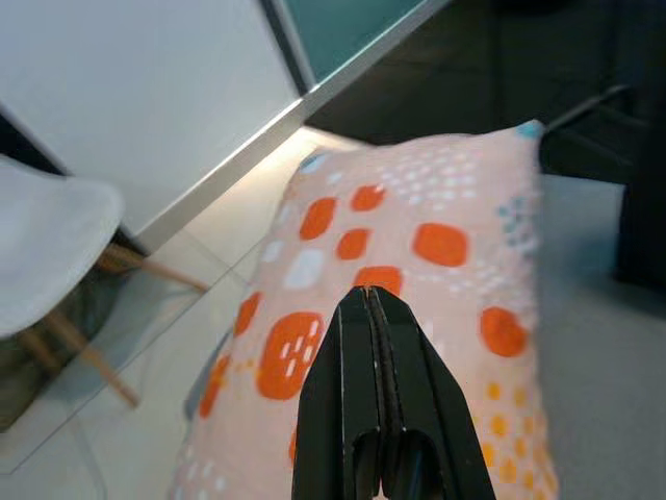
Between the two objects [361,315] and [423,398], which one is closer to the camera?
[423,398]

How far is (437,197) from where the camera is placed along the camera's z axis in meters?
0.486

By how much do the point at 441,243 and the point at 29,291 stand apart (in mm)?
943

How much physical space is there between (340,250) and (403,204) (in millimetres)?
94

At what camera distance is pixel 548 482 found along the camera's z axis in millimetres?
325

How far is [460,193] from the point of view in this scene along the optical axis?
1.598ft

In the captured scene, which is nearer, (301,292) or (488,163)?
(301,292)

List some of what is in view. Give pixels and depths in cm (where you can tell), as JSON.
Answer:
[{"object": "white chair", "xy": [52, 230]}, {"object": "pillow", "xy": [416, 250], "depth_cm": 43.3}]

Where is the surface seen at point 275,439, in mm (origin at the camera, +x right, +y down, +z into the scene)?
(-47, 162, 346)

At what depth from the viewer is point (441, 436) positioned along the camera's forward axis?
6.8cm

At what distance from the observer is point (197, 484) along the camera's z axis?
0.358 m

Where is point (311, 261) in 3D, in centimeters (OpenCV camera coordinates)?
(-2.3, 2.1, 46.9)

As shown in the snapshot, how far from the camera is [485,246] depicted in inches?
17.10

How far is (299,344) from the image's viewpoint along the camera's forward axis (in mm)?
398

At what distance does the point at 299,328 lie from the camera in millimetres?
410

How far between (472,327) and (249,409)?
0.211 meters

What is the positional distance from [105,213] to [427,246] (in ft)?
3.095
